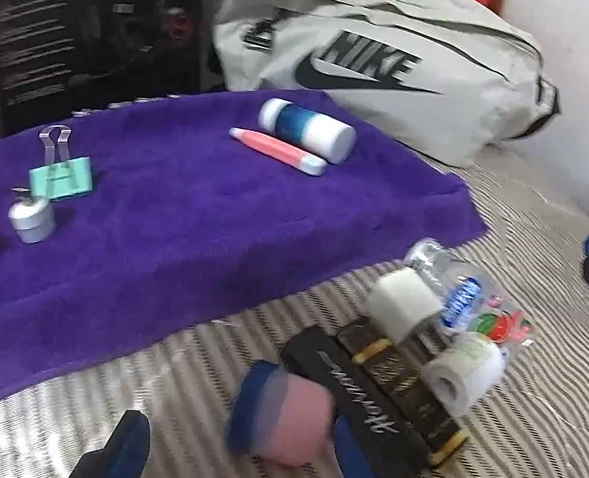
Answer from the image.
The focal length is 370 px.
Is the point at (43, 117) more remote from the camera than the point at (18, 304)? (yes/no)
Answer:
Yes
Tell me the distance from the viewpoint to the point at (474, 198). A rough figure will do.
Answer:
The depth of the point at (474, 198) is 13 inches.
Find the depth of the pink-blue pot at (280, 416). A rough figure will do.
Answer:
In camera coordinates, the pink-blue pot at (280, 416) has a depth of 5 inches.
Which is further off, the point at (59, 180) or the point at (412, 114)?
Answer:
For the point at (59, 180) versus the point at (412, 114), the deeper object is the point at (412, 114).
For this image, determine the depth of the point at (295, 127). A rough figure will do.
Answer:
The range from the camera to the point at (295, 127) is 12 inches.
